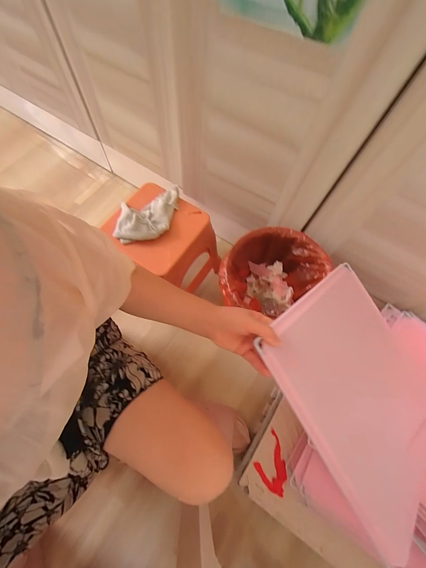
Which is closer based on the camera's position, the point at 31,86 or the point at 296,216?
the point at 296,216

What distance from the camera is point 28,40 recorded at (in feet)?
2.32

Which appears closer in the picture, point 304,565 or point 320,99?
point 320,99

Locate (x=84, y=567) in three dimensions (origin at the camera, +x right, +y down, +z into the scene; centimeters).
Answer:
(-31.9, 70.1, 56.6)

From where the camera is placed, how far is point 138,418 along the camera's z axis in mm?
304

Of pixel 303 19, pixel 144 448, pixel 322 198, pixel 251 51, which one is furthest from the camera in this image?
pixel 322 198

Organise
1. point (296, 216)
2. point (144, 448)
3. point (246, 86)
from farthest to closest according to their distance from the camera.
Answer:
point (296, 216), point (246, 86), point (144, 448)

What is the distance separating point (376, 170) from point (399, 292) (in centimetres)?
34.8

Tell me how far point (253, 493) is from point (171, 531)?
0.833 feet

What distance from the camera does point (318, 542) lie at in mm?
554

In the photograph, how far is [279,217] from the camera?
68.0 centimetres

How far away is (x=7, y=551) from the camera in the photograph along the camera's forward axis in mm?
325

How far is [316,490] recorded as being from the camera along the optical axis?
0.58 meters

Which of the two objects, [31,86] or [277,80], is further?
[31,86]

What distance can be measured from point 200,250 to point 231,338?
1.190ft

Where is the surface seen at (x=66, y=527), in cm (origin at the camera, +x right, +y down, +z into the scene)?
(-37.4, 61.9, 58.0)

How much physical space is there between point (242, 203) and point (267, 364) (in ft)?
1.70

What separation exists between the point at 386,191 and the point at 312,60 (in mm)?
261

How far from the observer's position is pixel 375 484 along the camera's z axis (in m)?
0.35

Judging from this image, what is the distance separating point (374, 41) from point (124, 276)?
450mm

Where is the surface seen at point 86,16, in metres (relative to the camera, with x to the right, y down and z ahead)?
(-0.283, -0.593, 0.519)

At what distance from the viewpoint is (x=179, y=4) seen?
0.47 meters

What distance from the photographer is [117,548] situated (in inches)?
23.38
